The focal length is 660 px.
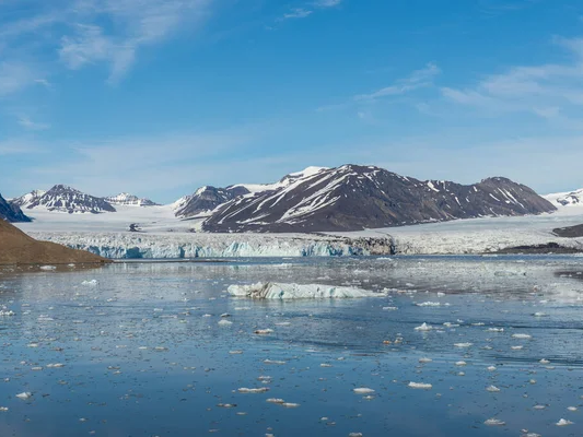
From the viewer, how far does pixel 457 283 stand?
3718 centimetres

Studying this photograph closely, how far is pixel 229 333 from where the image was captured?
58.7 ft

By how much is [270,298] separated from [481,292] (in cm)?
1026

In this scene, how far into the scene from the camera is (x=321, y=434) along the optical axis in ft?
29.6

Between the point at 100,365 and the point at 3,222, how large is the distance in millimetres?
64858

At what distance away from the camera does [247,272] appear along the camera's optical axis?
50.6 metres

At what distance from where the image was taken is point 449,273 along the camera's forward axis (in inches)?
1891

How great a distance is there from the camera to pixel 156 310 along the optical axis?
2361 centimetres

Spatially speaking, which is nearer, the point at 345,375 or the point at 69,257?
the point at 345,375

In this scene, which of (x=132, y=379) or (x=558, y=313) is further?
(x=558, y=313)

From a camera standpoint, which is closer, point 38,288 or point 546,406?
point 546,406

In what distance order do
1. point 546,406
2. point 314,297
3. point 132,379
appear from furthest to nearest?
point 314,297
point 132,379
point 546,406

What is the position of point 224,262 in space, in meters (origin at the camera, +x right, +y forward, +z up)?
(-7.35, 73.02, -4.89)

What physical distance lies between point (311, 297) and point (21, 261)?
47.4m

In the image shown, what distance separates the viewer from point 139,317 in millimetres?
21612

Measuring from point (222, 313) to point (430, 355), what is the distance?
9932 mm

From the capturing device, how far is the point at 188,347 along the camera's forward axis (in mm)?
15674

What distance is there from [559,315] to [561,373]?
30.6 ft

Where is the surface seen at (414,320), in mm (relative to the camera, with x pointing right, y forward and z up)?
(3739, 20256, -3123)

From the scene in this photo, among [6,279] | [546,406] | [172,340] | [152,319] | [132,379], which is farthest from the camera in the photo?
[6,279]

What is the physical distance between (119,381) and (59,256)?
60.7 meters

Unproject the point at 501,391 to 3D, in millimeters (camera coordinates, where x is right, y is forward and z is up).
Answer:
(3557, 11247, -2937)

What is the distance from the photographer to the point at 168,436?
8.90m
